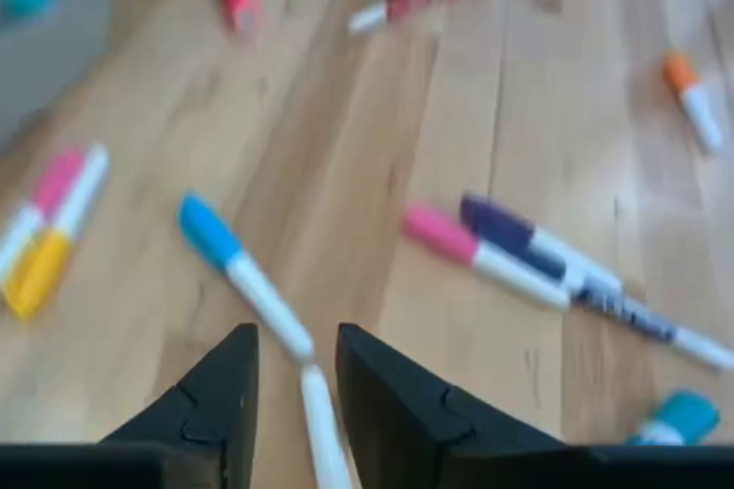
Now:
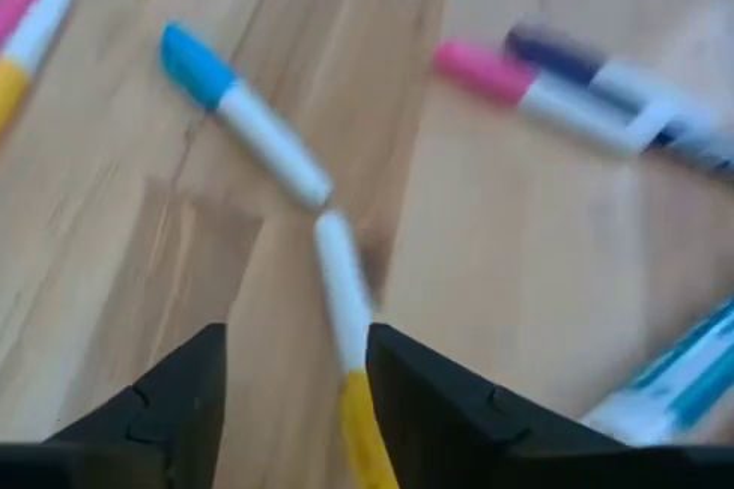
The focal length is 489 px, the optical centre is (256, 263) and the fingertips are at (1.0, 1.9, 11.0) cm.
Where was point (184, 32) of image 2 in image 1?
[198, 201]
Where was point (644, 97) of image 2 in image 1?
[567, 261]
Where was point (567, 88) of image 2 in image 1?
[508, 251]
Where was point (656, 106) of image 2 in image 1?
[572, 268]
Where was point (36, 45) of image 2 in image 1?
[78, 216]
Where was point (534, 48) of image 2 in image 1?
[482, 217]
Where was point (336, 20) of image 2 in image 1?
[321, 187]
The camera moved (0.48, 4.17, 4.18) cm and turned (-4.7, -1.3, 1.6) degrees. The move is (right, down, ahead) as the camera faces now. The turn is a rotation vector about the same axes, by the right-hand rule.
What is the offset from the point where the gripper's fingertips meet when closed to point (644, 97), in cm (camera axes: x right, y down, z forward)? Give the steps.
Match in image 1: (567, 261)
Lens distortion: small
Without the rotation = (567, 261) rotated by (4.7, 1.3, -1.6) degrees = (584, 211)
Disparity in y = 211 − 97 = 114 px
Pixels from centre = 211 − 263 = -52 px
Depth = (focal length × move down − pixels from centre × move ahead) / disparity = (489 × 4.17 − (-52) × 4.18) / 114 = (2039.13 − (-217.36)) / 114 = 2256.49 / 114 = 19.8 cm
Right of the camera ≈ 16.0 cm
Down from the camera ≈ -6.8 cm
Offset = (right, down, depth) − fingertips = (16.0, -6.8, 19.8) − (1.0, 1.9, 11.0) = (15.0, -8.7, 8.8) cm
Would the fingertips close on that exact spot? no
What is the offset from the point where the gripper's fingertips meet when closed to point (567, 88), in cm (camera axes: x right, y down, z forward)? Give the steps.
Match in image 1: (508, 251)
Lens distortion: small
Without the rotation = (508, 251) rotated by (4.7, 1.3, -1.6) degrees = (523, 203)
Disparity in y = 203 − 88 = 115 px
Pixels from centre = 203 − 263 = -60 px
Depth = (focal length × move down − pixels from centre × move ahead) / disparity = (489 × 4.17 − (-60) × 4.18) / 115 = (2039.13 − (-250.8)) / 115 = 2289.93 / 115 = 19.9 cm
Right of the camera ≈ 12.9 cm
Down from the camera ≈ -7.2 cm
Offset = (right, down, depth) − fingertips = (12.9, -7.2, 19.9) − (1.0, 1.9, 11.0) = (11.9, -9.1, 8.9) cm
Would the fingertips close on that exact spot? no
